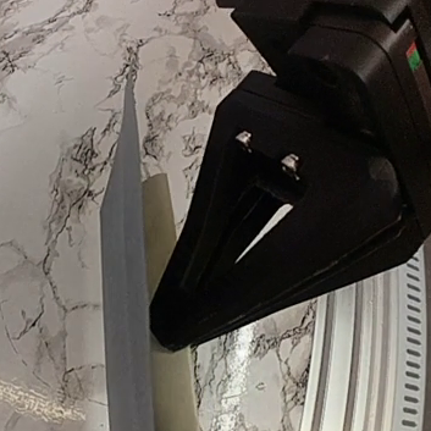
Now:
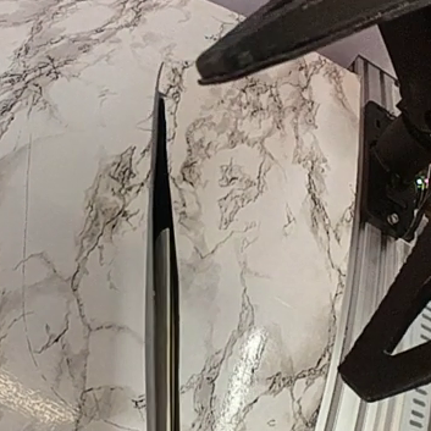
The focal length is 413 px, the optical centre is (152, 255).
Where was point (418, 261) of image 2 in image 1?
moved
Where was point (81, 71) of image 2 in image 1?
[36, 61]
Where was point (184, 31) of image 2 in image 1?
[137, 10]
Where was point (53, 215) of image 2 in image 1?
[19, 203]
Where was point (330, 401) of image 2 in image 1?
[320, 358]
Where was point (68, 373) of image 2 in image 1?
[48, 355]
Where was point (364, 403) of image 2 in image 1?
[355, 358]
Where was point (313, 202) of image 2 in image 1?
hidden
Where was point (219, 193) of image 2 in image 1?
[183, 163]
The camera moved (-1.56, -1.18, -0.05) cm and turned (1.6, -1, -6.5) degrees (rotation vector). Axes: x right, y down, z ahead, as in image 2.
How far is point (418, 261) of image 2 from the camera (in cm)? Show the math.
In image 1: it moved, so can't triangulate
Estimated depth ≈ 12.2 cm
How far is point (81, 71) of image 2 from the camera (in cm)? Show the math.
In image 1: (36, 61)
Lens distortion: too large to triangulate
Estimated depth ≈ 36.6 cm
